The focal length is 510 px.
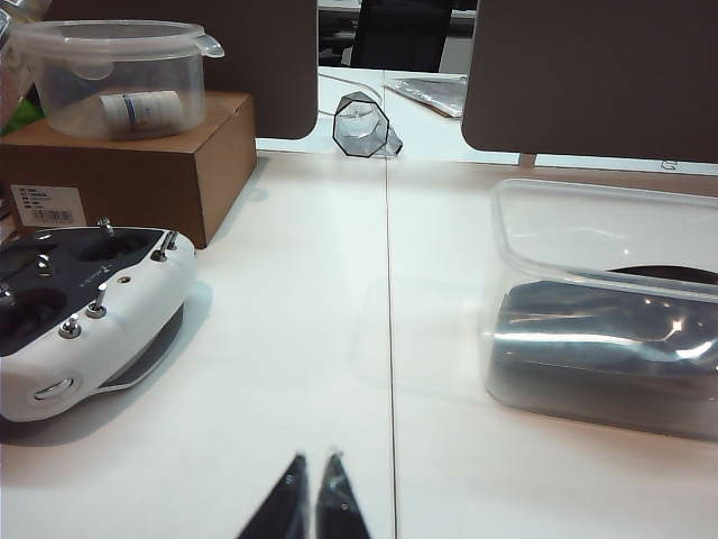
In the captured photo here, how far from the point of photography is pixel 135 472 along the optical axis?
266mm

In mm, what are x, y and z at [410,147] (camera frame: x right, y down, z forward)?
(63, -186, 770)

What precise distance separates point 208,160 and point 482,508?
13.76 inches

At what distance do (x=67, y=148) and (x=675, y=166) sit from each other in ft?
2.544

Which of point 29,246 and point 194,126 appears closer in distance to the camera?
point 29,246

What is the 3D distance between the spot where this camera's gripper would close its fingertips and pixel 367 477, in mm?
190

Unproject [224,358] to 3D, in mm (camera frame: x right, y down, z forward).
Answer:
(-97, 59, 343)

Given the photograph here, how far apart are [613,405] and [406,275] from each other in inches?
7.79

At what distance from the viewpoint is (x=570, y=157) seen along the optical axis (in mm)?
758

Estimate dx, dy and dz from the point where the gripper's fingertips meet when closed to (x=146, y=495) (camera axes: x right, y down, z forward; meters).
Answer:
(-0.101, 0.074, 0.160)

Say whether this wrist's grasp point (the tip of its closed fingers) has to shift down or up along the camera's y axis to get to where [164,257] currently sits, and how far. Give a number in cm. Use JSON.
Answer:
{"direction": "up", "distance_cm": 4.7}

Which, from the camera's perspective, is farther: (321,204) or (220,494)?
(321,204)

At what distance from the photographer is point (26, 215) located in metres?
0.439

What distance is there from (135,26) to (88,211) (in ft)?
0.591

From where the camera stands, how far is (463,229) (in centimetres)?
53.4

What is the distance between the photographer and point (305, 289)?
42.1 centimetres

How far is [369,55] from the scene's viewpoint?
193.1 cm

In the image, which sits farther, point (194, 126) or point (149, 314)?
point (194, 126)

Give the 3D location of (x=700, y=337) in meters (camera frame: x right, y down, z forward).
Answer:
(0.183, 0.037, 0.282)

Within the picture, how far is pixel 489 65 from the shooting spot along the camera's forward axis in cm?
62.8

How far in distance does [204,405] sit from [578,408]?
226 millimetres

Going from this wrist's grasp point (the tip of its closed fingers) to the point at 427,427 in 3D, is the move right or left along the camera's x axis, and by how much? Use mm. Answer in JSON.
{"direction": "right", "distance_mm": 45}

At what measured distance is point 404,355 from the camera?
35.7 cm

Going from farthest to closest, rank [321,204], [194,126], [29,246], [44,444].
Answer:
[321,204] > [194,126] > [29,246] > [44,444]

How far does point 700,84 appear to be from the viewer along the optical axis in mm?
628

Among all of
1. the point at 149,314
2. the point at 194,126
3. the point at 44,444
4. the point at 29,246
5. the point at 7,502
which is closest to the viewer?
the point at 7,502

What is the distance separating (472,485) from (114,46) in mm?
396
